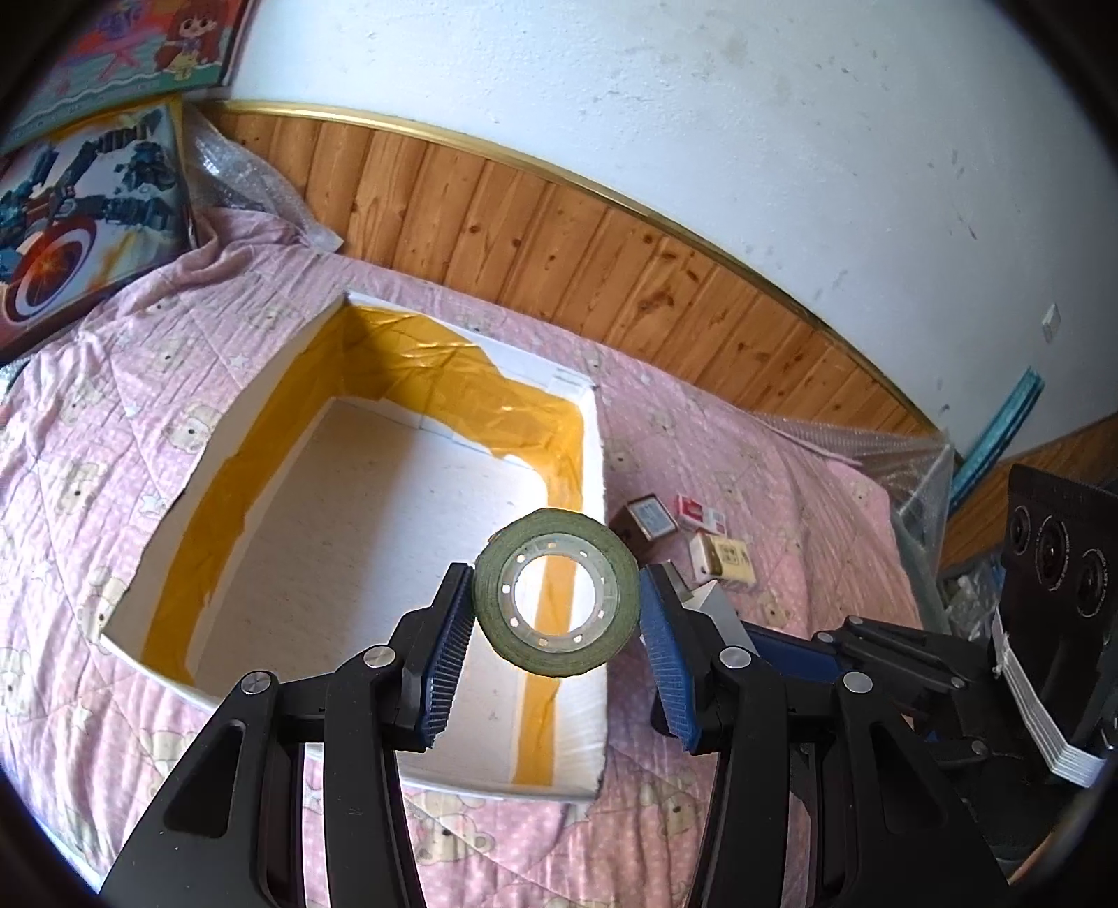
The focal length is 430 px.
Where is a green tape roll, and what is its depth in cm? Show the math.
Position in the image: (601, 559)
Edges: (483, 632), (632, 554)
Size in pixels = √((632 − 483)² + (632 − 554)²) = 168 px
True size ≈ 4.8 cm
Distance from the camera = focal length × true size ÷ size in pixels = 430 × 4.8 ÷ 168 = 12.3 cm
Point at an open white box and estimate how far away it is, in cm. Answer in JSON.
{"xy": [391, 517], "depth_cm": 32.7}
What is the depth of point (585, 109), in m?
0.429
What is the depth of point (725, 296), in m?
0.606
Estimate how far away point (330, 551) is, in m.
0.284
